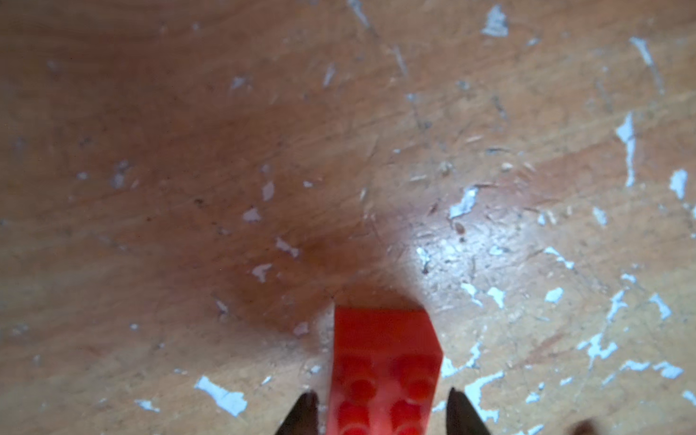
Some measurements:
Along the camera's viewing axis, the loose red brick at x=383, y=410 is 8.8 cm out.
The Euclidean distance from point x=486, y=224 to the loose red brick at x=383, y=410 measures 6.0 cm.
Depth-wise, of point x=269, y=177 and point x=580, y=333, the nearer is point x=269, y=177.
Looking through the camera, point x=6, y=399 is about 10.9 cm away.
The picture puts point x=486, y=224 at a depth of 9.6 cm.
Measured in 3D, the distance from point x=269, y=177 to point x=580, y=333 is 12.3 cm.
